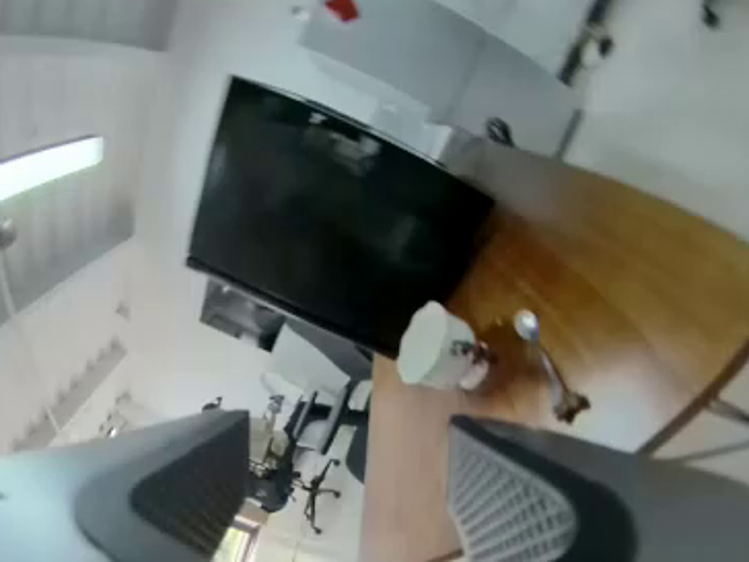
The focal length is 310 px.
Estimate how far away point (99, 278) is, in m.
2.647
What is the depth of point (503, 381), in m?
0.333
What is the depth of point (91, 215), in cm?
217.8
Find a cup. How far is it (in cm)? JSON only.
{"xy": [441, 348], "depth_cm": 31.9}
